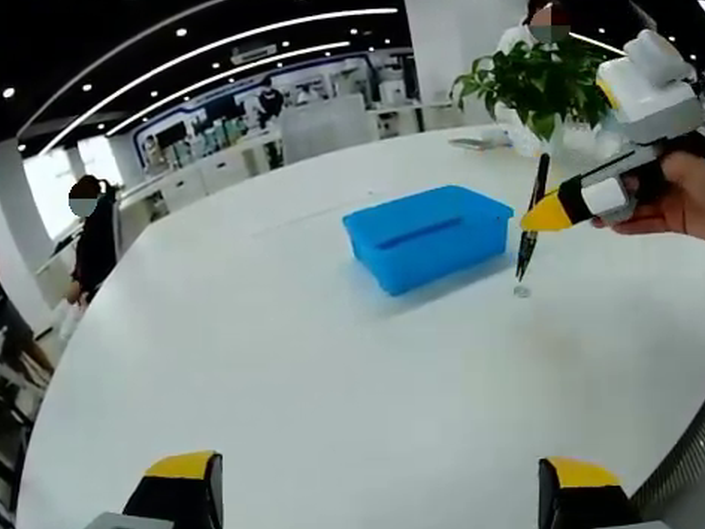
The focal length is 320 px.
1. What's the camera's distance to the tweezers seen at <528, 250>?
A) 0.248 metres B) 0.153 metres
A
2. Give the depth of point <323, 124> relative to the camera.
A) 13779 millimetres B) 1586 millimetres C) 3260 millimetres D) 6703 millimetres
B
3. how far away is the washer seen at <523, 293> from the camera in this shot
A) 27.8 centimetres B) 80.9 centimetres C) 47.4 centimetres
A
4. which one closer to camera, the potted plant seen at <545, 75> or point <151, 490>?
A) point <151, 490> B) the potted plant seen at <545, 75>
A
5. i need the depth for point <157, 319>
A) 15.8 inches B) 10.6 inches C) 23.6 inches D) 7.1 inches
A
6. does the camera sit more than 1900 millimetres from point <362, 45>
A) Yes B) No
A
